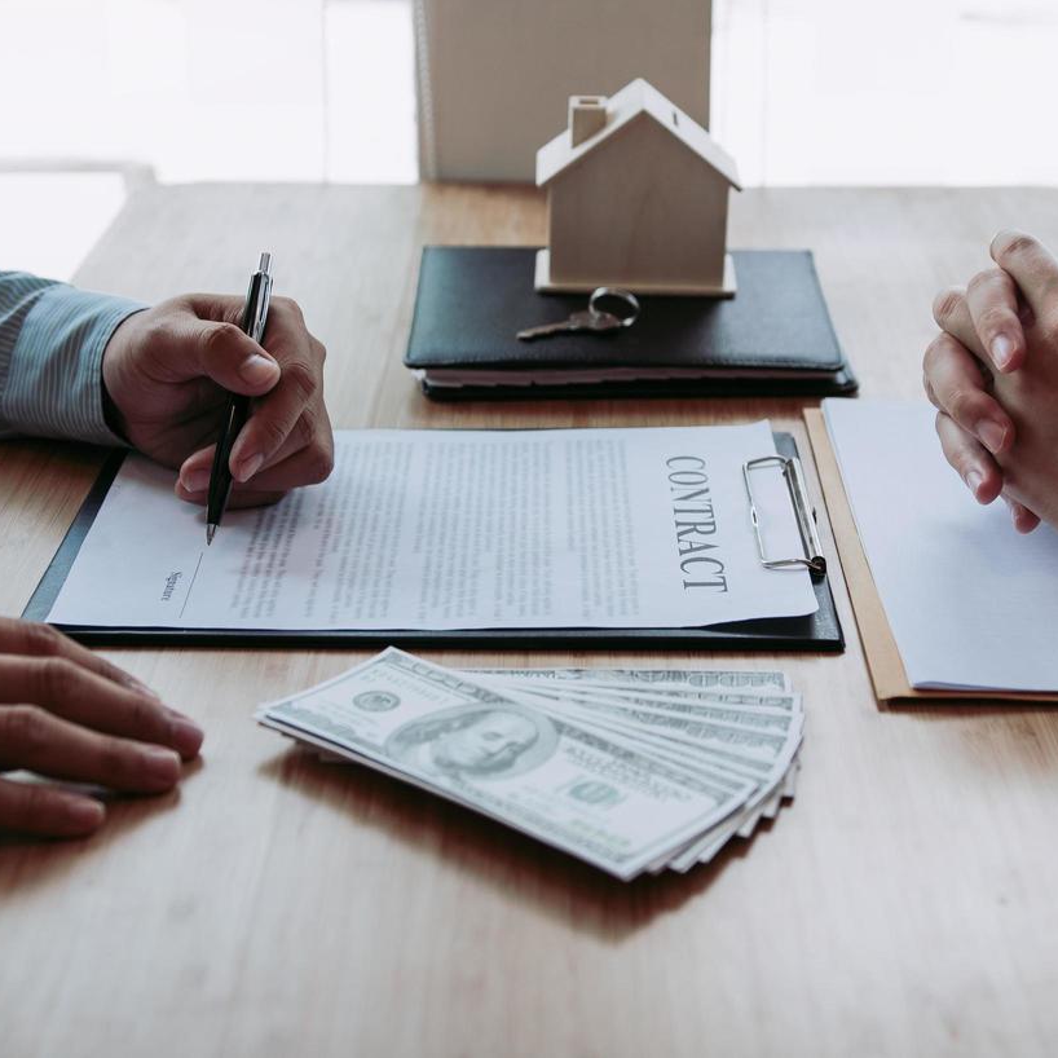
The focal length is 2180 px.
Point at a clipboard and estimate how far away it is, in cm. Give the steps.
Position in the image: (508, 639)
Endpoints: (23, 616), (828, 593)
Apparent size = sqrt((828 - 23)**2 + (616 - 593)**2) = 805 px
Physical size ~ 29.9 cm
Depth = focal length * physical size / apparent size = 2180 * 29.9 / 805 = 81.0 cm
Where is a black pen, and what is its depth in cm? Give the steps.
Position in the image: (238, 401)
Endpoints: (208, 542), (265, 252)
Apparent size = sqrt((265 - 208)**2 + (542 - 252)**2) = 296 px
Physical size ~ 12.4 cm
Depth = focal length * physical size / apparent size = 2180 * 12.4 / 296 = 91.3 cm
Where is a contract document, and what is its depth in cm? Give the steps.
Position in the image: (459, 538)
Endpoints: (71, 567), (796, 515)
Apparent size = sqrt((796 - 71)**2 + (567 - 515)**2) = 727 px
Physical size ~ 29.0 cm
Depth = focal length * physical size / apparent size = 2180 * 29.0 / 727 = 87.0 cm
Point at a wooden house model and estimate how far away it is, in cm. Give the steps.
Position in the image: (635, 199)
Endpoints: (589, 95), (678, 295)
Apparent size = sqrt((678 - 589)**2 + (295 - 95)**2) = 219 px
Physical size ~ 10.9 cm
Depth = focal length * physical size / apparent size = 2180 * 10.9 / 219 = 108.5 cm
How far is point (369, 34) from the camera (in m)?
1.364
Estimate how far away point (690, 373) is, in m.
1.008
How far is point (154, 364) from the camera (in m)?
0.906
